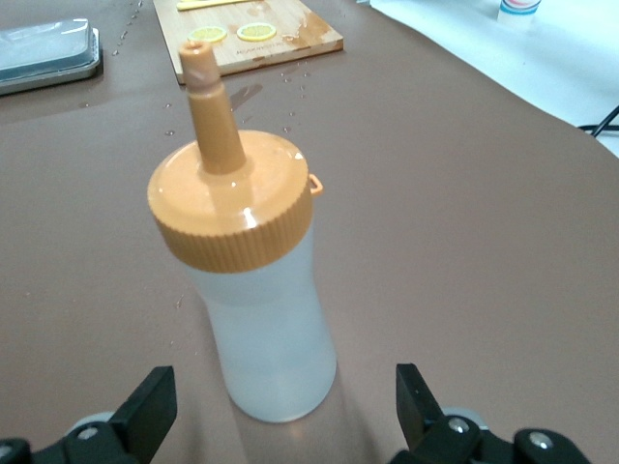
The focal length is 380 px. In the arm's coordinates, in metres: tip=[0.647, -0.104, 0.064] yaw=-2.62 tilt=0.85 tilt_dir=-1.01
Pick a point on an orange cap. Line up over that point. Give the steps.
Orange cap: at (230, 195)
Where the gripper would land: (295, 404)
Gap right in the image ~ -0.010 m
Gap up in the image ~ 0.017 m
Image right, in the arm's axes = (cos(yaw), sin(yaw)) = (cos(-2.62), sin(-2.62)) = (-0.867, -0.498)
Image up, in the arm's axes = (-sin(yaw), cos(yaw)) = (0.498, -0.867)
Move = gap right * image right + gap up * image up = -0.010 * (-0.867, -0.498) + 0.017 * (0.498, -0.867) = (0.017, -0.010) m
New position = tip + move = (0.647, -0.104) + (0.017, -0.010) = (0.664, -0.114) m
Length of the move = sqrt(0.017**2 + (-0.010)**2) = 0.01972 m
Already lined up (within 0.02 m)? 0.01972 < 0.02, so yes
